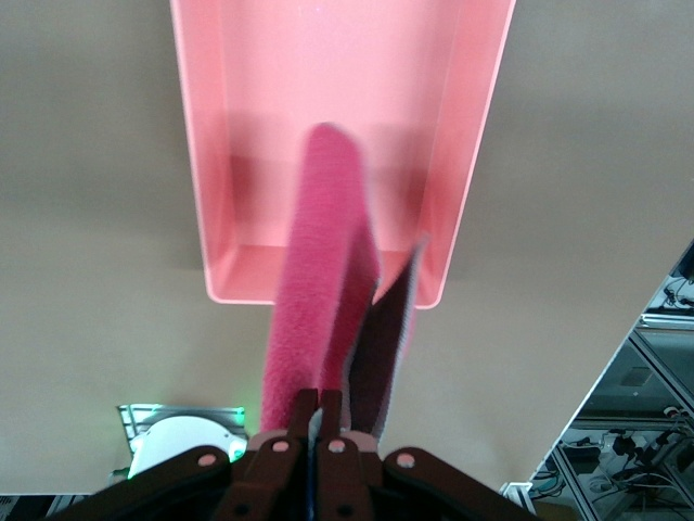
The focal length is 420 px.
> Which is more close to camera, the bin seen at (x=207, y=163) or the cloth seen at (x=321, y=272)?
the cloth
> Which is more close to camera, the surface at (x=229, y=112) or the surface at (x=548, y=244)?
the surface at (x=229, y=112)
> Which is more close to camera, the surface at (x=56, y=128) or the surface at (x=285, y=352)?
the surface at (x=285, y=352)
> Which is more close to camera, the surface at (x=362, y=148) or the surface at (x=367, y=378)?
the surface at (x=367, y=378)
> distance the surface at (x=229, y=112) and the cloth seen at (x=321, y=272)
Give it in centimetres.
29.1cm
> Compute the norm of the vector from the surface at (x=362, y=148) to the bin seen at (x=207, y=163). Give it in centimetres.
16.3cm
